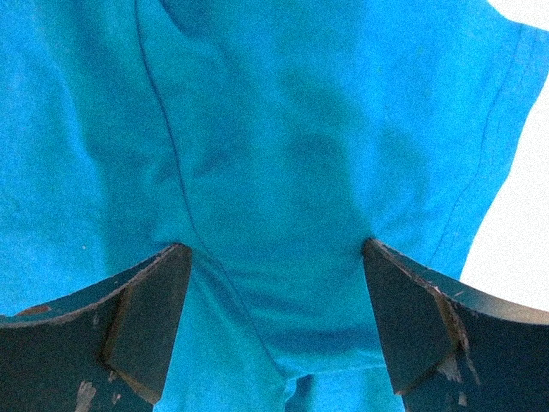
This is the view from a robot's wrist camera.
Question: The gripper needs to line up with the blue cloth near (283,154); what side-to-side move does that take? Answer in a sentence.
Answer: The lateral shift required before the jaws line up with the blue cloth near (283,154) is 0.4 cm to the right.

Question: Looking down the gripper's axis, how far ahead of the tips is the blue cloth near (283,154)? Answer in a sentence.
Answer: Looking down the gripper's axis, the fingertips are behind the blue cloth near (283,154) by 2.0 cm.

